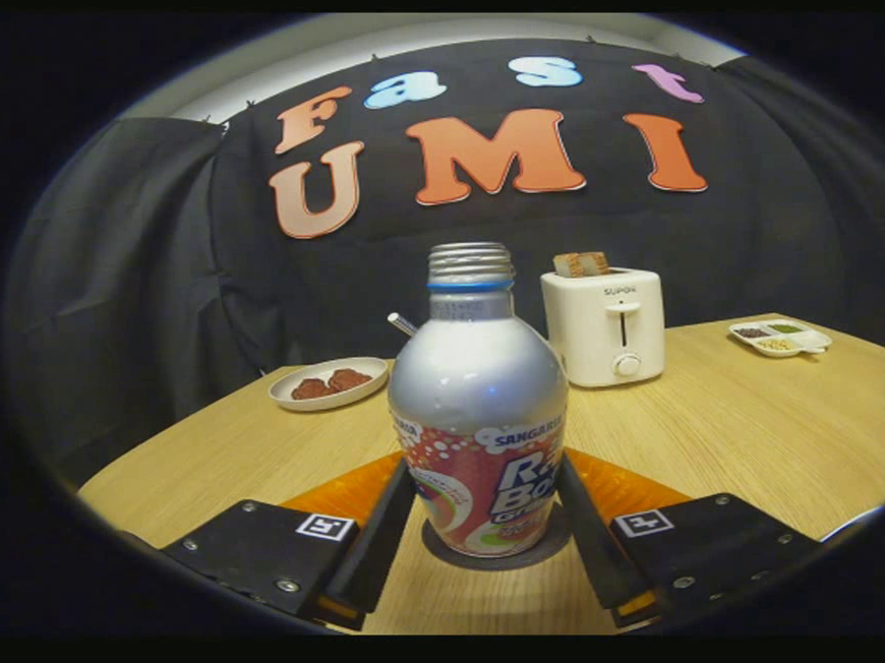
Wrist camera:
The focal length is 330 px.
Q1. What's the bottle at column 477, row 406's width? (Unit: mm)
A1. About 59mm

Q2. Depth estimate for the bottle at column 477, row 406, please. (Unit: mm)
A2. About 96mm

